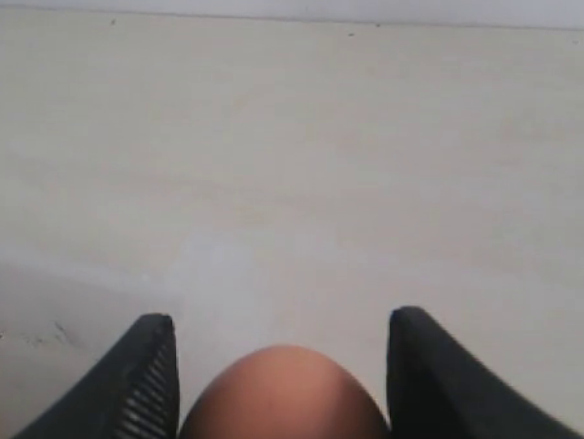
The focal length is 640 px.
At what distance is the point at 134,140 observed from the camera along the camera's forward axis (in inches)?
13.20

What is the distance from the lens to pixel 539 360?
220 millimetres

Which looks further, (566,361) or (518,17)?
(518,17)

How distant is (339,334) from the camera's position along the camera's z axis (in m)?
0.238

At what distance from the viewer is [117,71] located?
0.382 m

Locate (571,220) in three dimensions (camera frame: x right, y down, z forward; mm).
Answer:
(109, 0, 255)

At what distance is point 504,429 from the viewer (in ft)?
0.247

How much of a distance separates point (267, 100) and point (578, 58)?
15.7cm

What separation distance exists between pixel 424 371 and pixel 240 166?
0.225m

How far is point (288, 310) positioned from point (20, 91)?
0.243 m

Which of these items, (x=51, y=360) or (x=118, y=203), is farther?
(x=118, y=203)

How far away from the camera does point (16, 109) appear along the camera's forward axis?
0.373m

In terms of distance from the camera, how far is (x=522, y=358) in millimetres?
222

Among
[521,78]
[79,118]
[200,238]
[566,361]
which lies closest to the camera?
[566,361]

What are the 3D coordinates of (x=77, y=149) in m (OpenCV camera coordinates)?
(-0.115, -0.037, 0.338)

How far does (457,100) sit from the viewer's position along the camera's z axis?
1.030ft

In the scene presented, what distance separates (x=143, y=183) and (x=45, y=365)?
0.100 m

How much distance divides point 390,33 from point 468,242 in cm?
15.8

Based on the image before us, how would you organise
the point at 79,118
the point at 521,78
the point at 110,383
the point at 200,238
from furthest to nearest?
1. the point at 79,118
2. the point at 521,78
3. the point at 200,238
4. the point at 110,383

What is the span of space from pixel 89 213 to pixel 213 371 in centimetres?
11.2

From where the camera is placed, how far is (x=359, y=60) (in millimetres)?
350

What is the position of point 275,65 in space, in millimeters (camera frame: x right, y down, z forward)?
(-10, -88, 360)

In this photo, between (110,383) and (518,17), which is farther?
(518,17)
